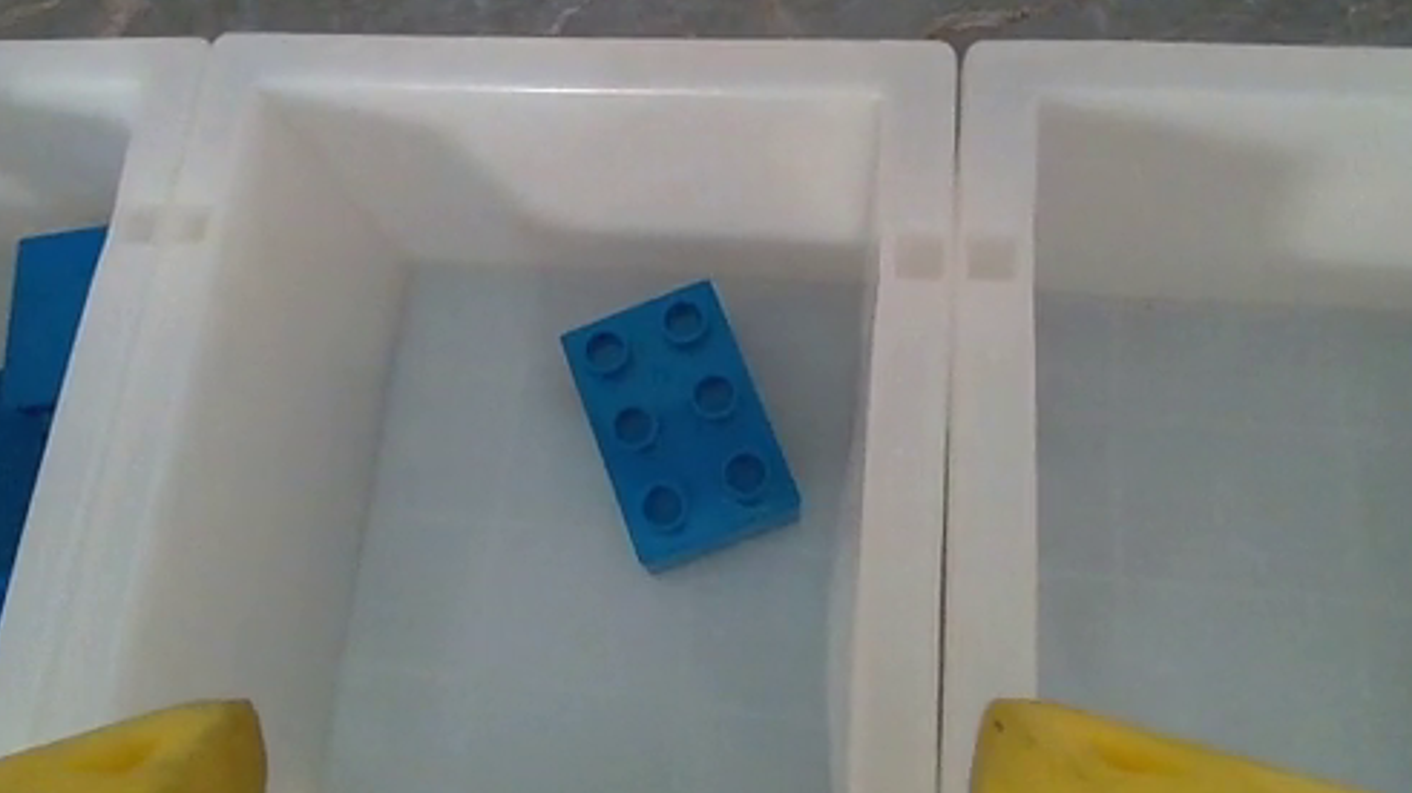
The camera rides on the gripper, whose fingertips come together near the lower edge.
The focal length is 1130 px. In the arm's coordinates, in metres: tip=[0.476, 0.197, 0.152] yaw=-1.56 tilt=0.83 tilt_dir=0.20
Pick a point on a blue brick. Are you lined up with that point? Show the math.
Blue brick: pixel (703, 484)
Where the gripper would land if lowered straight down: (754, 749)
Offset right in the picture ≈ -0.006 m
Offset up in the picture ≈ 0.046 m
Picture right, in the arm's axes = (cos(yaw), sin(yaw)) = (cos(-1.56), sin(-1.56)) = (0.011, -1.000)
Picture up, in the arm's axes = (-sin(yaw), cos(yaw)) = (1.000, 0.011)
Move = offset right × picture right + offset up × picture up = -0.006 × (0.011, -1.000) + 0.046 × (1.000, 0.011) = (0.046, 0.007) m
New position = tip + move = (0.476, 0.197) + (0.046, 0.007) = (0.522, 0.204) m
Length of the move = √(0.046² + 0.007²) = 0.047 m
Lined up (within 0.02 m)? 0.047 ≥ 0.02, so no
